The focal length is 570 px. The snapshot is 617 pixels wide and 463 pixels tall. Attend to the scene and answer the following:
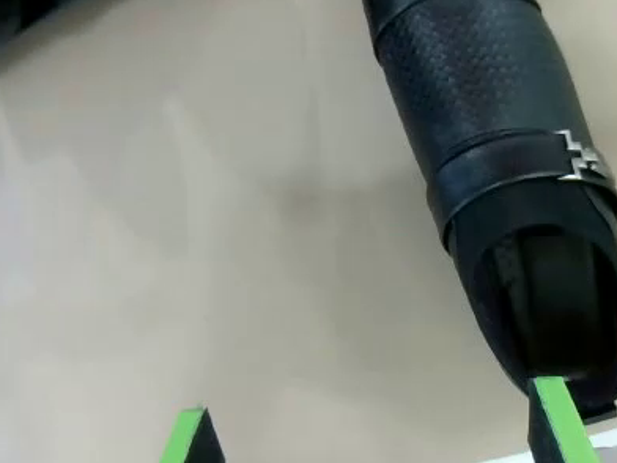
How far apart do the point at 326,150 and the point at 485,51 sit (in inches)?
4.45

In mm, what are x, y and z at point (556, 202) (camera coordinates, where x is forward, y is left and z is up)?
(209, -96, 12)

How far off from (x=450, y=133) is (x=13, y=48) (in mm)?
298

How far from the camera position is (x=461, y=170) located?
224 millimetres

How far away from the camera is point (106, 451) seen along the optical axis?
43.1 centimetres

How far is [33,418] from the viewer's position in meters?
0.442

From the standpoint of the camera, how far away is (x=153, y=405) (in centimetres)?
40.3

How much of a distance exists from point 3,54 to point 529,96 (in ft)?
1.100

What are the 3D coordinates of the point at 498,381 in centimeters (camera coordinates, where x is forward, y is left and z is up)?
(33.6, -11.8, -9.4)

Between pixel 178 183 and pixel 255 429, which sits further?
pixel 255 429

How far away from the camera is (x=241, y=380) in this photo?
0.377 meters

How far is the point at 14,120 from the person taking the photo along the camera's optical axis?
36.0 cm

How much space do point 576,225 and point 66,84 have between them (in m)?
0.309

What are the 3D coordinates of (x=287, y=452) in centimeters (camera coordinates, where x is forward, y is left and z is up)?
(38.8, 1.7, -15.7)

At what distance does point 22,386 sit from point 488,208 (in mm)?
407

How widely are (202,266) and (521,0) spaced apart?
241 millimetres

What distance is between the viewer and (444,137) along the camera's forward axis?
235 mm

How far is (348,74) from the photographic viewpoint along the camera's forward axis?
0.994ft

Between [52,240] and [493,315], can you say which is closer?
[493,315]

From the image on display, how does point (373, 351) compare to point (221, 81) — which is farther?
point (373, 351)

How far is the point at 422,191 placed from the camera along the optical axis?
12.30 inches

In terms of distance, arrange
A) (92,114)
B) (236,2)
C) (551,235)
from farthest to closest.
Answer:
(92,114) → (236,2) → (551,235)

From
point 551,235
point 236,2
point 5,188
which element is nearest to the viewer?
point 551,235
